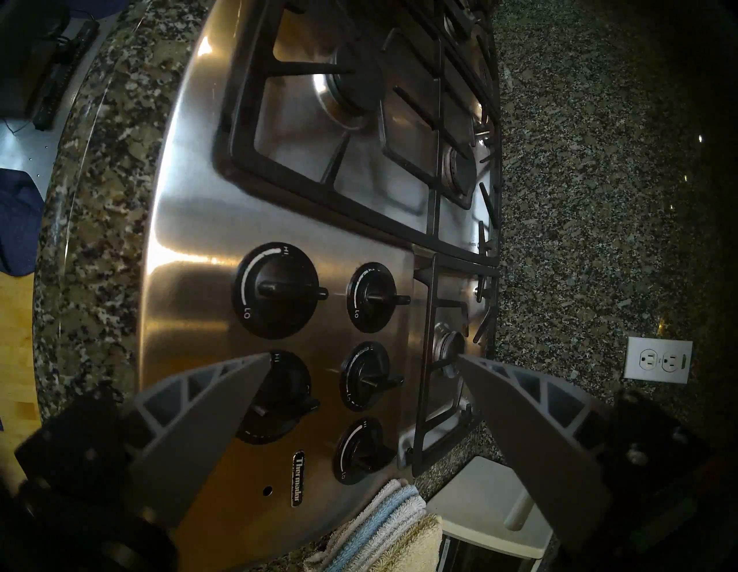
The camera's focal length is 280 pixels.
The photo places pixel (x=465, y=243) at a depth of 41.6 cm.
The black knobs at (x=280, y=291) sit 18.9 cm from the camera.
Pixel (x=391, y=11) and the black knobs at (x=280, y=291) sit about 32.6 cm from each other.
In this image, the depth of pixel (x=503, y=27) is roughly 55.5 cm.
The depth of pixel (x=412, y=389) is 32.5 cm.
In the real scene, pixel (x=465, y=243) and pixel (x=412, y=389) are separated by 22.6 cm, point to point.
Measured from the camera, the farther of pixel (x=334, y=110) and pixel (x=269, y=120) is pixel (x=334, y=110).
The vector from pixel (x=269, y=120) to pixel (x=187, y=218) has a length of 10.3 cm.
